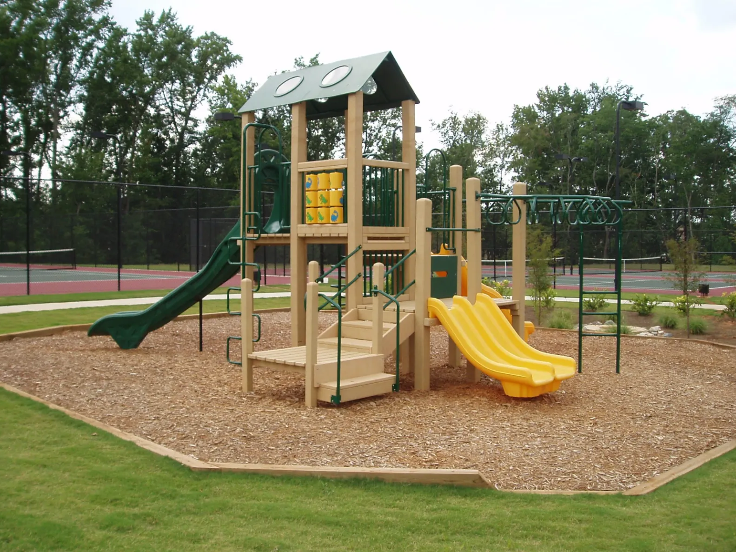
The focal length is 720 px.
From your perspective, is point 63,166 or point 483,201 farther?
point 63,166

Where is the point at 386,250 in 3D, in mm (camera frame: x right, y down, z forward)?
(230, -325, 9203)

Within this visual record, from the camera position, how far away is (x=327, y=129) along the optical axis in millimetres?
45688

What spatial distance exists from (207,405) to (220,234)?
25.7m

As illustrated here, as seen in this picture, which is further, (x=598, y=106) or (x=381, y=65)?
(x=598, y=106)

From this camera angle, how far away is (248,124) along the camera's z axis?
10133 millimetres

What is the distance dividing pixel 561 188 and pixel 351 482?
58.3 meters

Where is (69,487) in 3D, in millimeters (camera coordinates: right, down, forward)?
(-1941, 1370, 4704)

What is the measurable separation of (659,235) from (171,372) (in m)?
40.9

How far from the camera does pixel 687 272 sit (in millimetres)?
13100

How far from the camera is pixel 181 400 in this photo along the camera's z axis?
7.43 meters

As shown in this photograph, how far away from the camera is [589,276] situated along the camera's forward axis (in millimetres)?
34966

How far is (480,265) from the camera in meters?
8.52

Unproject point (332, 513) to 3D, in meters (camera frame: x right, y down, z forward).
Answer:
(-0.22, 1.45, 4.41)

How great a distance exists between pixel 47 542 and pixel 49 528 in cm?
14

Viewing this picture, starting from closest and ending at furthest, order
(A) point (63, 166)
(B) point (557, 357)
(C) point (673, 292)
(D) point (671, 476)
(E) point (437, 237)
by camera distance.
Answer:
(D) point (671, 476)
(B) point (557, 357)
(C) point (673, 292)
(E) point (437, 237)
(A) point (63, 166)

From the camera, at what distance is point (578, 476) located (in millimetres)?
5335

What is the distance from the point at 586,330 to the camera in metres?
13.3

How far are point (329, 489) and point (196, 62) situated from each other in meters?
53.6

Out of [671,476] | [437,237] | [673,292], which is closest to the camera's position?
[671,476]

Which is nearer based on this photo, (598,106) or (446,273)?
(446,273)

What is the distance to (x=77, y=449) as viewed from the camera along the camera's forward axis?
5508 mm

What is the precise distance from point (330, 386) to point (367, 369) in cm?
63
